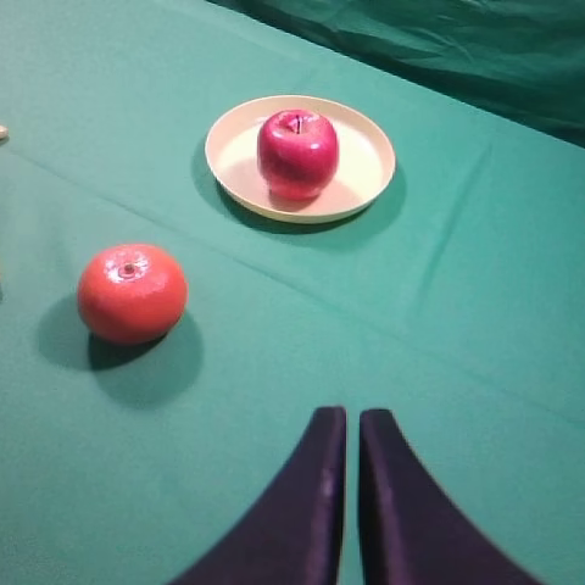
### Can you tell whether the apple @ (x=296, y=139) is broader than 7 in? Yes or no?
no

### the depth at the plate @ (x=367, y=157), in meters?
about 0.616 m

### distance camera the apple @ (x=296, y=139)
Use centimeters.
about 51.7 cm

